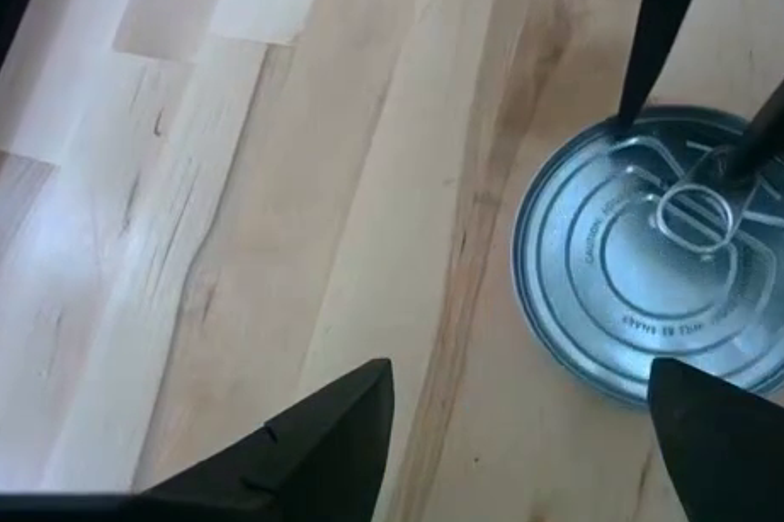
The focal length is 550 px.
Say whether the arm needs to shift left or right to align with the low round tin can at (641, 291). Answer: right
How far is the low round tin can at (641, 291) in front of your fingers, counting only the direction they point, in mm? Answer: approx. 42 mm
